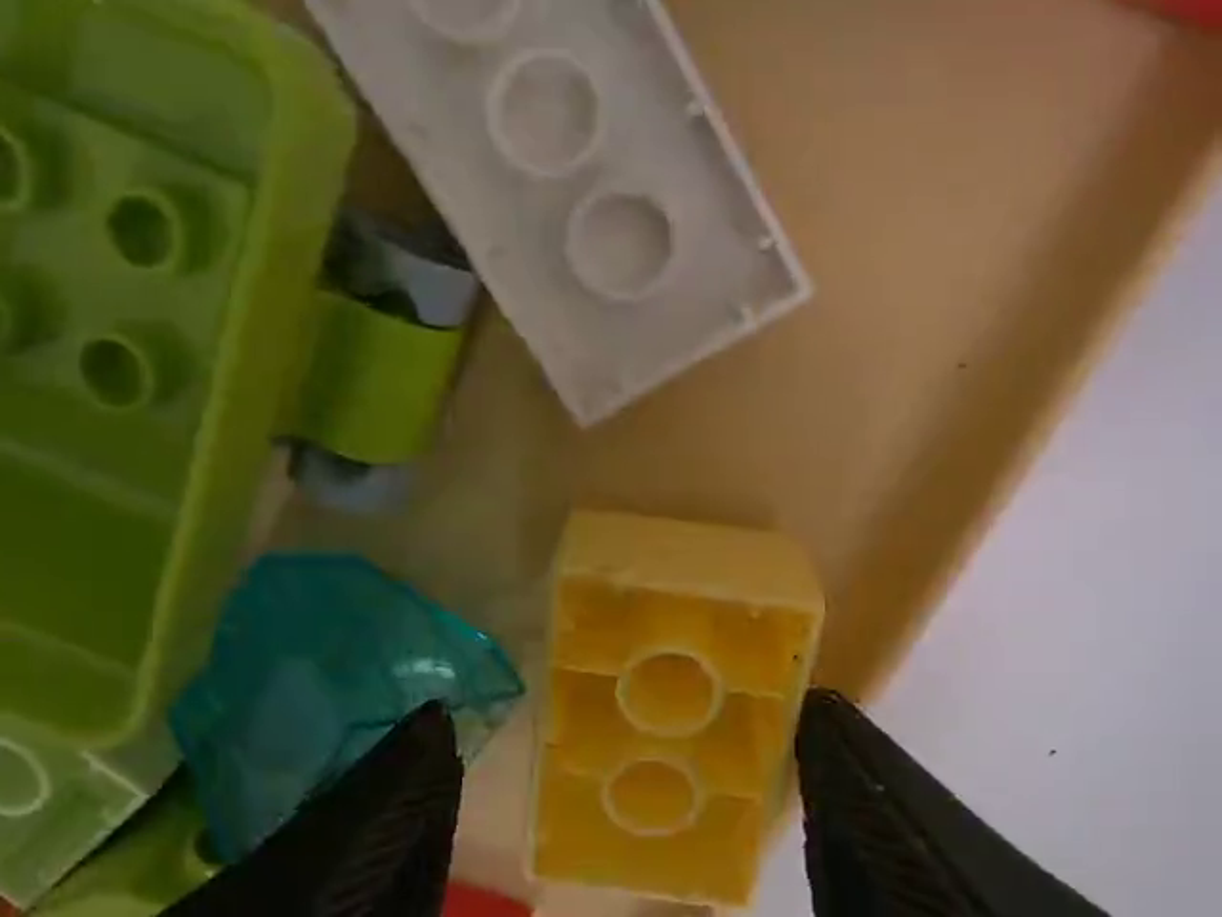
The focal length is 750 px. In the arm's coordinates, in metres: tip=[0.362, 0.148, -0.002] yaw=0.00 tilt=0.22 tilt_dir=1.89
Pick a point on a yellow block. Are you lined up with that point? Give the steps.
Yellow block: at (671, 747)
Spot straight below the gripper: (631, 736)
Offset right in the picture ≈ 0.005 m
Offset up in the picture ≈ 0.000 m
Picture right, in the arm's axes = (cos(yaw), sin(yaw)) = (cos(0.00), sin(0.00)) = (1.000, 0.000)
Picture up, in the arm's axes = (-sin(yaw), cos(yaw)) = (0.000, 1.000)
Move = offset right * picture right + offset up * picture up = 0.005 * (1.000, 0.000) + 0.000 * (0.000, 1.000) = (0.005, 0.000) m
New position = tip + move = (0.362, 0.148) + (0.005, 0.000) = (0.367, 0.148) m
Length of the move = sqrt(0.005^2 + 0.000^2) = 0.005 m
Lined up (within 0.02 m)? 0.005 < 0.02, so yes
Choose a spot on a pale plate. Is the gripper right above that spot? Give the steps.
Pale plate: at (571, 172)
Spot straight below the gripper: (631, 736)
Offset right in the picture ≈ -0.007 m
Offset up in the picture ≈ 0.068 m
Picture right, in the arm's axes = (cos(yaw), sin(yaw)) = (cos(0.00), sin(0.00)) = (1.000, 0.000)
Picture up, in the arm's axes = (-sin(yaw), cos(yaw)) = (0.000, 1.000)
Move = offset right * picture right + offset up * picture up = -0.007 * (1.000, 0.000) + 0.068 * (0.000, 1.000) = (-0.007, 0.068) m
New position = tip + move = (0.362, 0.148) + (-0.007, 0.068) = (0.355, 0.216) m
Length of the move = sqrt((-0.007)^2 + 0.068^2) = 0.068 m
Lined up (within 0.02 m)? 0.068 >= 0.02, so no
